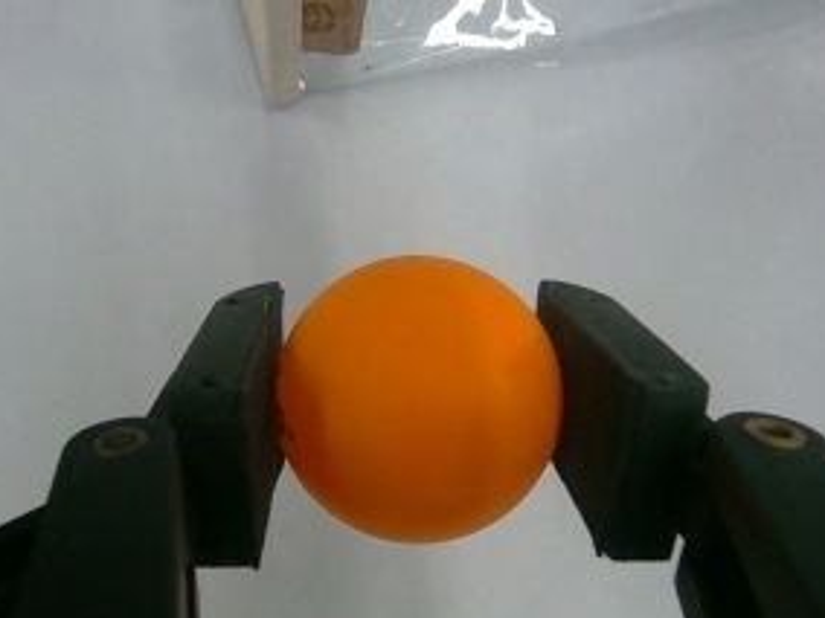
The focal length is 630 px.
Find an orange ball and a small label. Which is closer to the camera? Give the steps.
Orange ball: pixel (419, 387), depth ≈ 8.6 cm
Small label: pixel (320, 33), depth ≈ 17.7 cm
Comparison: 8.6 < 17.7
Answer: orange ball
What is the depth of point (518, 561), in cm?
21.5
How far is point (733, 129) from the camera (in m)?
0.208
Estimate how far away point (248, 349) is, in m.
0.086
